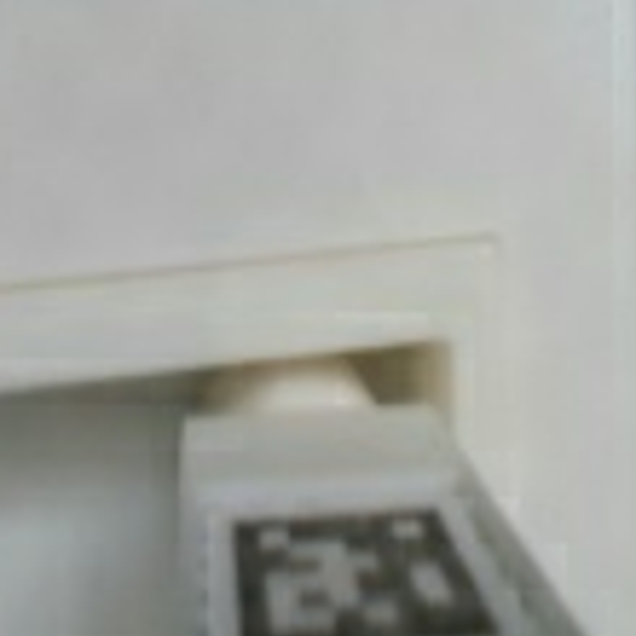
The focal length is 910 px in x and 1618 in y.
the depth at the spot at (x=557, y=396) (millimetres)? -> 115 mm
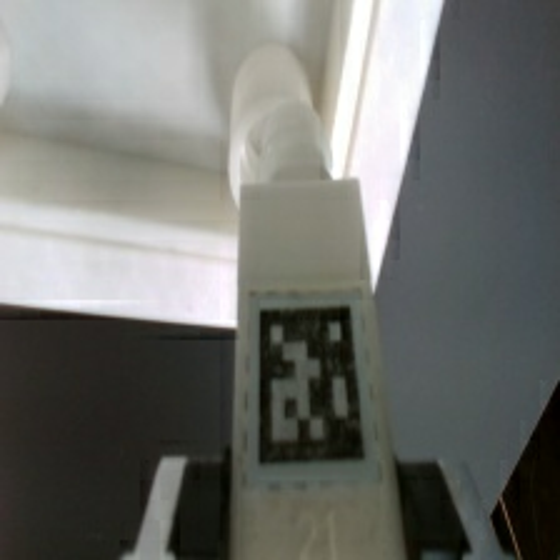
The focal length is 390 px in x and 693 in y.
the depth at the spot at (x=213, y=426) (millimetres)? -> 236 mm
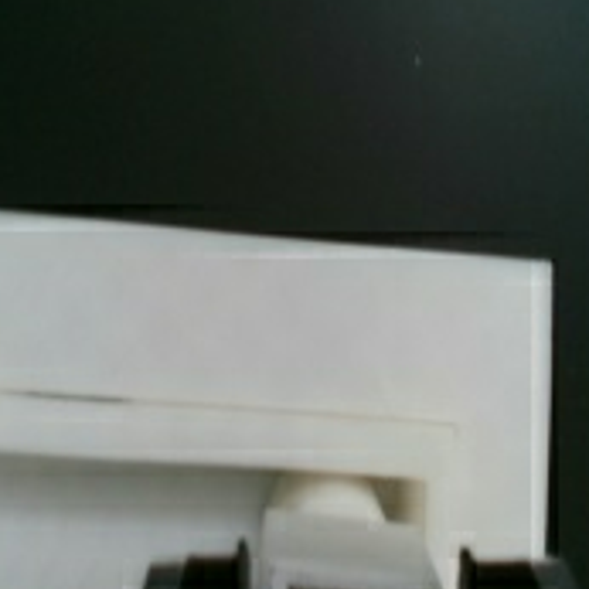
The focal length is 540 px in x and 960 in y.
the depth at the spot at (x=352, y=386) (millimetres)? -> 112 mm
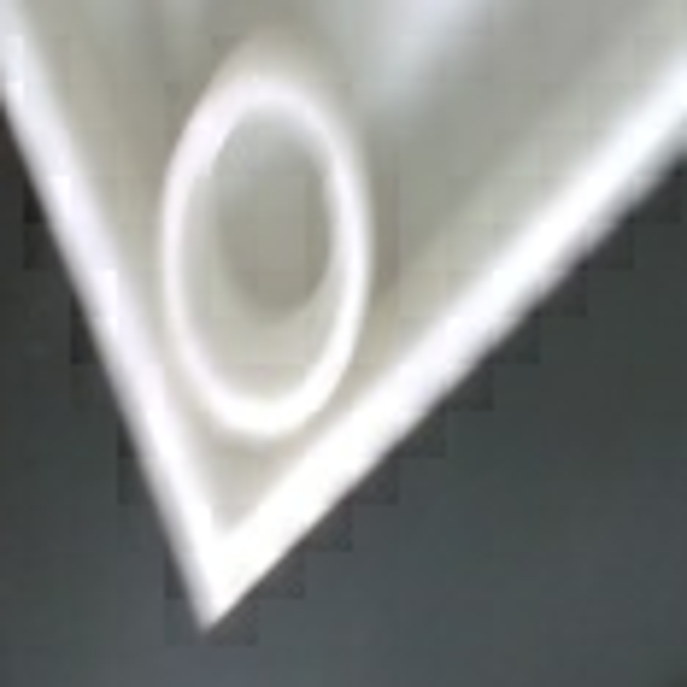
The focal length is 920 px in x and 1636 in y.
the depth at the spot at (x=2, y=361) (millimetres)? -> 173 mm
